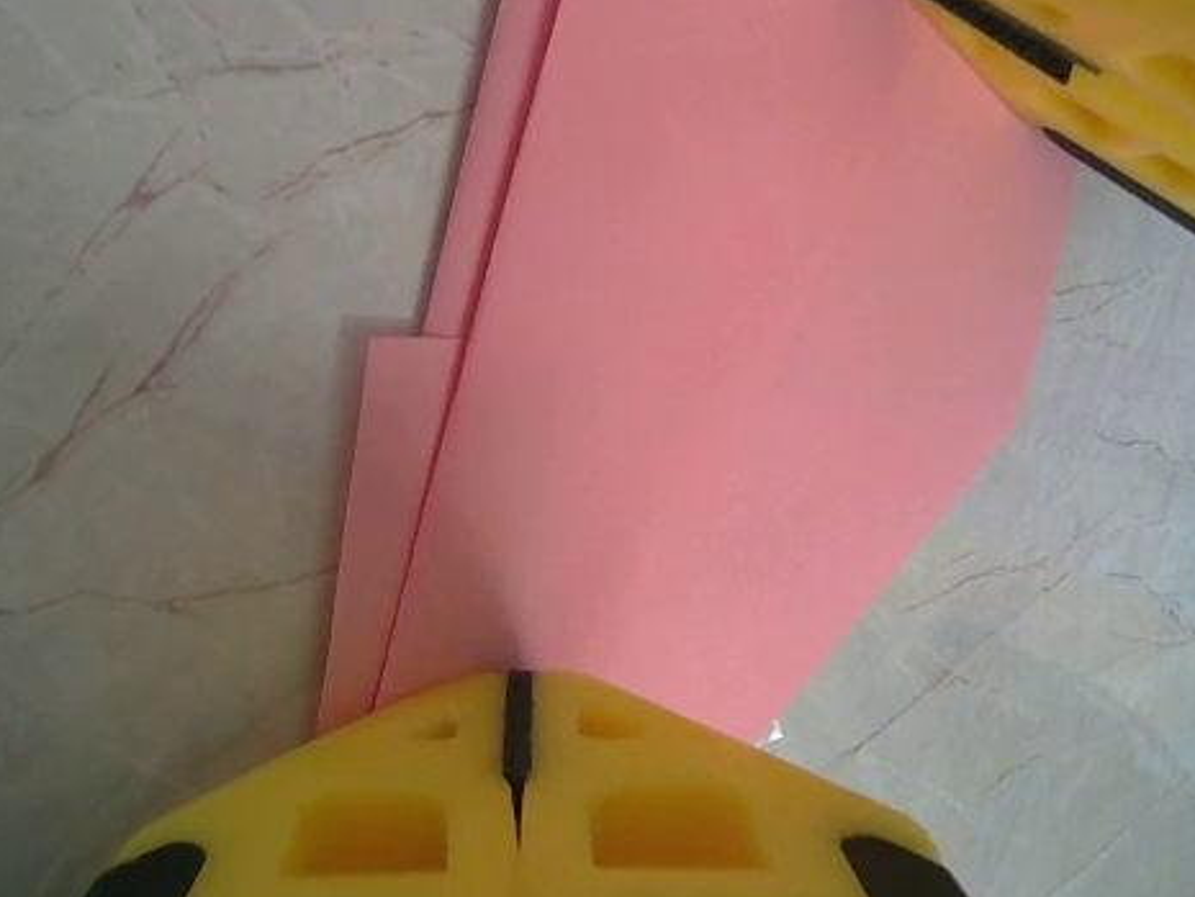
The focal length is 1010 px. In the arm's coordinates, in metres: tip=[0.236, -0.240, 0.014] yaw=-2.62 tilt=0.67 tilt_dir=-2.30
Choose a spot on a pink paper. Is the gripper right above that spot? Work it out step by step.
Pink paper: pixel (774, 250)
Spot straight below the gripper: (502, 721)
Error right in the picture ≈ 0.033 m
Error up in the picture ≈ 0.041 m
Picture right, in the arm's axes = (cos(yaw), sin(yaw)) = (cos(-2.62), sin(-2.62)) = (-0.867, -0.498)
Picture up, in the arm's axes = (-sin(yaw), cos(yaw)) = (0.498, -0.867)
Move = error right * picture right + error up * picture up = 0.033 * (-0.867, -0.498) + 0.041 * (0.498, -0.867) = (-0.008, -0.052) m
Target = tip + move = (0.236, -0.240) + (-0.008, -0.052) = (0.228, -0.292) m
Length of the move = sqrt((-0.008)^2 + (-0.052)^2) = 0.053 m
Lined up (within 0.02 m)? 0.053 >= 0.02, so no
